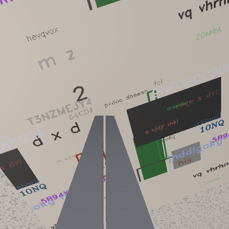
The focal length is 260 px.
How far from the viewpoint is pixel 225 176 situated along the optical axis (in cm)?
20.8

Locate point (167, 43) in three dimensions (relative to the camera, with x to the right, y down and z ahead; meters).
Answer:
(0.026, -0.035, 0.130)

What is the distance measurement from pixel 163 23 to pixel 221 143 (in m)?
0.101

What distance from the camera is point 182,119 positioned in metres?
0.162

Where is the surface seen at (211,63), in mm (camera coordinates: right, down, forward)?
(53, -28, 144)

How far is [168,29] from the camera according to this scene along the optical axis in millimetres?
127

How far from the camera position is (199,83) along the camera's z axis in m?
0.150

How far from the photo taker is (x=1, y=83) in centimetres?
12.1

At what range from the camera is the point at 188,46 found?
134 millimetres

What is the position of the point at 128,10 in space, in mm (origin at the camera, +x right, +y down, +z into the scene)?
(6, -46, 117)

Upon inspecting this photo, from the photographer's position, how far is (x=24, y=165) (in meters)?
0.153

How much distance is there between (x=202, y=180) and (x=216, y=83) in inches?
3.36

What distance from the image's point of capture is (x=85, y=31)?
0.117 metres

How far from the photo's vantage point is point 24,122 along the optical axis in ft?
0.448
